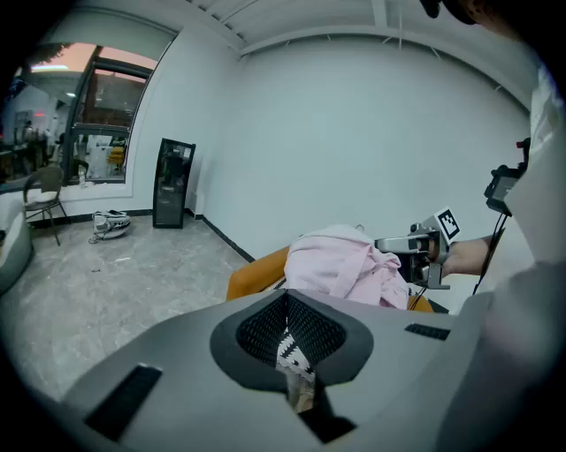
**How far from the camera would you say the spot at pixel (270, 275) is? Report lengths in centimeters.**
69.6 cm

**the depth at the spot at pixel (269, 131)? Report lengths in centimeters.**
110.2 cm

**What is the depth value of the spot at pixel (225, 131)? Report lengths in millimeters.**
1402 mm

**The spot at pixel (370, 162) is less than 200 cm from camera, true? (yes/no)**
Yes

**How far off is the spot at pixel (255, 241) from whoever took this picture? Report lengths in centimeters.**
129.6 cm

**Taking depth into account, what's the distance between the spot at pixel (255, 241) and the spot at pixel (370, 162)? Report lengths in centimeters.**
117.6 cm

